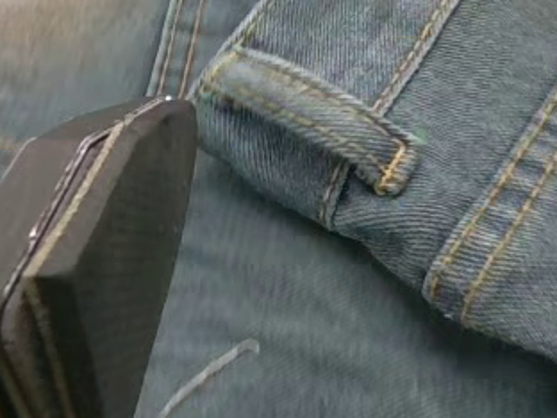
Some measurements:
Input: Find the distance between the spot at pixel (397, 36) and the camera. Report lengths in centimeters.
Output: 16.1
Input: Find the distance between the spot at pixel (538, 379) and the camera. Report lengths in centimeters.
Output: 13.8
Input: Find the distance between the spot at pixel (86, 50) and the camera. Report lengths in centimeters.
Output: 19.7
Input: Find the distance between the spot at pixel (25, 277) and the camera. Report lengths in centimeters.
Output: 6.7
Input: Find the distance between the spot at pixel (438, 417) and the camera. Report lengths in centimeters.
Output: 13.5
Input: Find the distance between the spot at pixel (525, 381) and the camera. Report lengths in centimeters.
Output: 13.8
